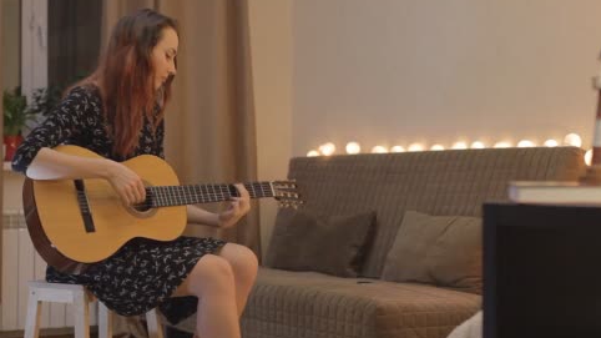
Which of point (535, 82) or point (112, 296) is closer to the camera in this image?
point (112, 296)

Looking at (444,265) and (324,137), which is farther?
(324,137)

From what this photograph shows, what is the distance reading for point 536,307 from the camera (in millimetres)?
1023

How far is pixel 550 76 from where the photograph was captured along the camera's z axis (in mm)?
3309

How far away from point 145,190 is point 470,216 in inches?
50.2

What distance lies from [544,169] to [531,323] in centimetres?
214

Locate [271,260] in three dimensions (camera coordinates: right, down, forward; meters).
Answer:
(-0.12, 0.37, 3.97)

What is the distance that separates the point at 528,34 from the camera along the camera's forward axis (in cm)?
341

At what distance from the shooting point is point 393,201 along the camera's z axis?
12.1ft

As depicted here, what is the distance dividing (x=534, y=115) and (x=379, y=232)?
74 centimetres

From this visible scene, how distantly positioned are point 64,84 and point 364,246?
5.65 feet

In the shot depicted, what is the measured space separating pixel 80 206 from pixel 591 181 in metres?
1.62

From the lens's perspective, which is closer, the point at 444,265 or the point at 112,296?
the point at 112,296

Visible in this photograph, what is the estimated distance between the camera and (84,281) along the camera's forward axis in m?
2.40

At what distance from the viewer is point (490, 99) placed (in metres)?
3.54

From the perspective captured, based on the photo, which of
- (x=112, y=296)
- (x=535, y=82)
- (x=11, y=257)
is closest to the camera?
(x=112, y=296)

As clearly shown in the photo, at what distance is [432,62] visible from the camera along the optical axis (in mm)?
3812

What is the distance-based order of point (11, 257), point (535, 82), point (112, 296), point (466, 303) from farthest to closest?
point (11, 257) > point (535, 82) > point (466, 303) > point (112, 296)

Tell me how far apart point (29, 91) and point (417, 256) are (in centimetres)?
209

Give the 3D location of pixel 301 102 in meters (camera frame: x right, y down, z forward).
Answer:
(0.00, -0.32, 4.62)

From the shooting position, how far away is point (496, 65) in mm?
3521

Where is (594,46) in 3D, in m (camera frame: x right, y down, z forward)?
(0.96, -0.40, 3.18)

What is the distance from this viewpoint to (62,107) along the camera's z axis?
2.44 metres
